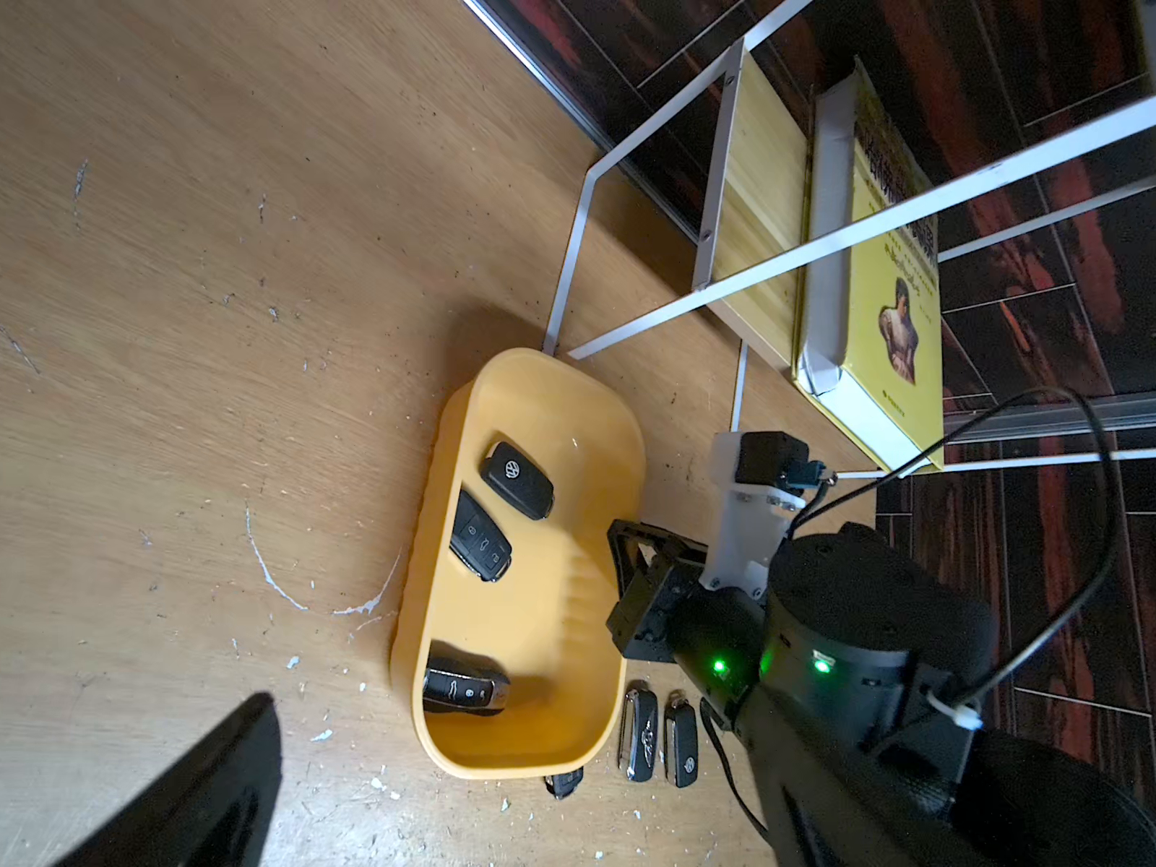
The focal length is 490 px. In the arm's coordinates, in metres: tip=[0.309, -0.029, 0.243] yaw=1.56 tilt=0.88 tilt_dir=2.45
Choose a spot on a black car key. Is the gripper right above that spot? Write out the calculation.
Black car key: at (513, 477)
Spot straight below the gripper: (261, 592)
Error right in the picture: about 0.168 m
Error up in the picture: about 0.071 m
Picture right, in the arm's axes = (cos(yaw), sin(yaw)) = (cos(1.56), sin(1.56)) = (0.011, 1.000)
Picture up, in the arm's axes = (-sin(yaw), cos(yaw)) = (-1.000, 0.011)
Move = error right * picture right + error up * picture up = 0.168 * (0.011, 1.000) + 0.071 * (-1.000, 0.011) = (-0.069, 0.169) m
Goal = tip + move = (0.309, -0.029) + (-0.069, 0.169) = (0.240, 0.140) m
Length of the move = sqrt((-0.069)^2 + 0.169^2) = 0.183 m
Lined up (within 0.02 m)? 0.183 >= 0.02, so no
